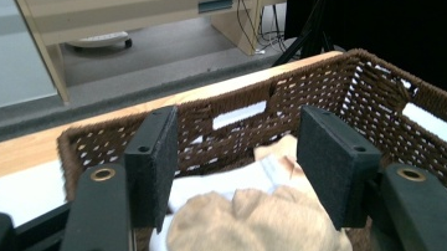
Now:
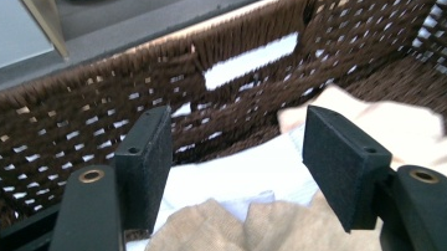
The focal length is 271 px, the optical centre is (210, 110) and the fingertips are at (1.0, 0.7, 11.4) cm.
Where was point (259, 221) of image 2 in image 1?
[240, 197]
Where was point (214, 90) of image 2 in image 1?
[217, 129]
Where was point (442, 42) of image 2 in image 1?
[354, 113]
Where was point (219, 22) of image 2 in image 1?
[223, 93]
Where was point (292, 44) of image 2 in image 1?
[263, 107]
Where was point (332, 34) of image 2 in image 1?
[286, 103]
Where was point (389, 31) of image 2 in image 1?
[322, 103]
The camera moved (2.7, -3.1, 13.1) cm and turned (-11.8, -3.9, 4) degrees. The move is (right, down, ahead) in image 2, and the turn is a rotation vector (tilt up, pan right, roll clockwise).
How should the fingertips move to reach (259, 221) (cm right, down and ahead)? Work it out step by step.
Same point in image 1: (240, 197)
Lens distortion: small
Corrected for the turn = (240, 197) rotated by (11.8, 3.9, -4) degrees = (261, 136)
Parallax in y = 136 - 221 = -85 px
Pixels from centre = 136 - 110 = 26 px
Depth = (focal length * move down - pixels from centre * move ahead) / parallax = (271 * (-3.1) - 26 * 13.1) / (-85) = (-840.1 - 340.6) / (-85) = -1180.7 / (-85) = 13.9 cm
Right of the camera = (x - centre x) * depth / focal length = (259 - 210) * 13.9 / 271 = 2.5 cm
Down from the camera = (y - centre y) * depth / focal length = (221 - 110) * 13.9 / 271 = 5.7 cm
Offset = (right, down, depth) - fingertips = (2.5, 5.7, 13.9) - (1.0, 0.7, 11.4) = (1.5, 5.0, 2.5) cm
Is that point where the fingertips would close? no
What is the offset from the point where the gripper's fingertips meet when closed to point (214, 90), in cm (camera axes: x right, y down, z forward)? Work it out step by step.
Same point in image 1: (217, 129)
Lens distortion: small
Corrected for the turn = (217, 129) rotated by (11.8, 3.9, -4) degrees = (235, 72)
Parallax in x = 235 - 214 = 21 px
Pixels from centre = 235 - 210 = 25 px
Depth = (focal length * move right - pixels from centre * move ahead) / parallax = (271 * 2.7 - 25 * 13.1) / 21 = (731.7 - 327.5) / 21 = 404.2 / 21 = 19.2 cm
Right of the camera = (x - centre x) * depth / focal length = (214 - 210) * 19.2 / 271 = 0.3 cm
Down from the camera = (y - centre y) * depth / focal length = (90 - 110) * 19.2 / 271 = -1.4 cm
Offset = (right, down, depth) - fingertips = (0.3, -1.4, 19.2) - (1.0, 0.7, 11.4) = (-0.7, -2.1, 7.8) cm
Is that point where the fingertips would close? no
